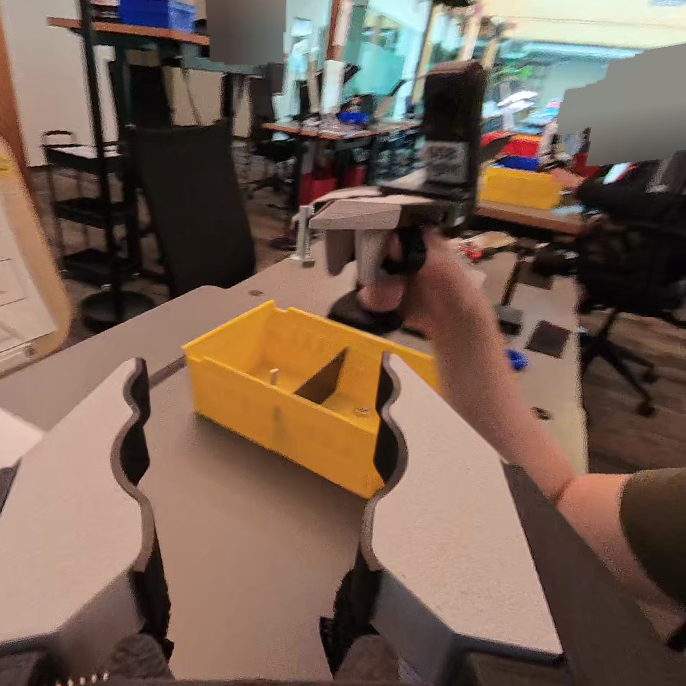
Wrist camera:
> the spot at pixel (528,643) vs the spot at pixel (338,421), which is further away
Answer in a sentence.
Of the spot at pixel (528,643) and the spot at pixel (338,421), the camera is farther from the spot at pixel (338,421).
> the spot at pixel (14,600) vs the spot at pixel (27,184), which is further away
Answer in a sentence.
Of the spot at pixel (14,600) and the spot at pixel (27,184), the camera is farther from the spot at pixel (27,184).
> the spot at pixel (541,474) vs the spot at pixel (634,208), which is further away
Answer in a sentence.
Of the spot at pixel (541,474) and the spot at pixel (634,208), the camera is farther from the spot at pixel (634,208).
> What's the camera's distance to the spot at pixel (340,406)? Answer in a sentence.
Along the camera's viewing axis, the spot at pixel (340,406) is 68.5 cm out.
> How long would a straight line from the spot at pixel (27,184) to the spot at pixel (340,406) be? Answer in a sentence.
The distance of the spot at pixel (27,184) from the spot at pixel (340,406) is about 291.0 cm.
